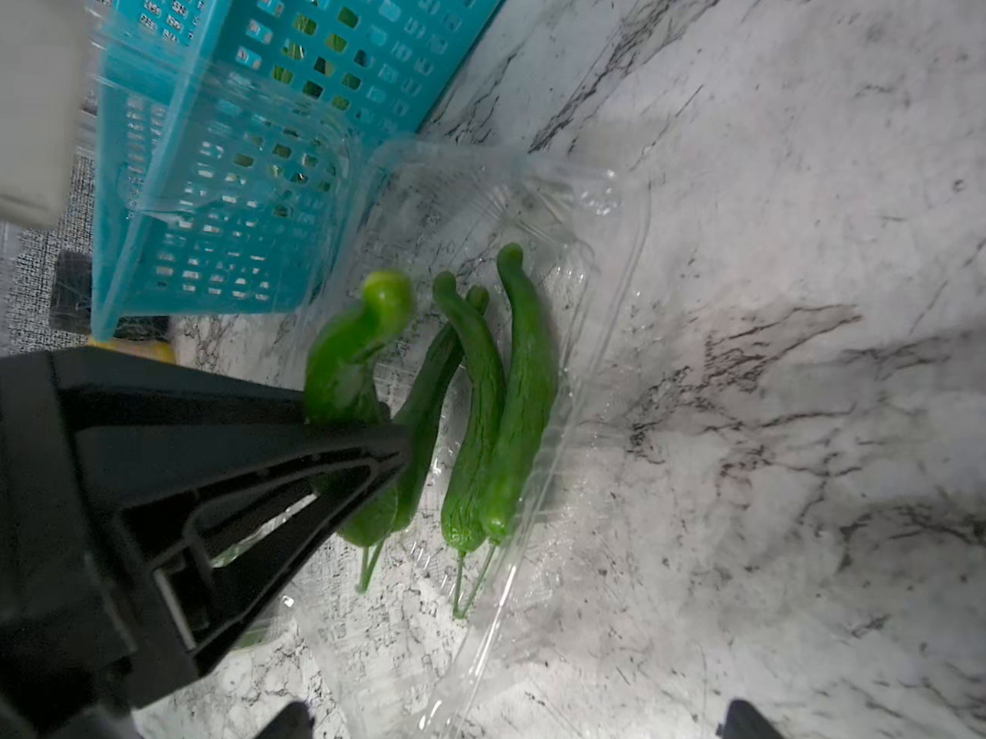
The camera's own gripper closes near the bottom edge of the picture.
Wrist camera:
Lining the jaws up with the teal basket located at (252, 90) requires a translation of 110mm to the left and 114mm up.
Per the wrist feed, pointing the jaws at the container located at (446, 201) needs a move up.
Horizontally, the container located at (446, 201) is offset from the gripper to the left.
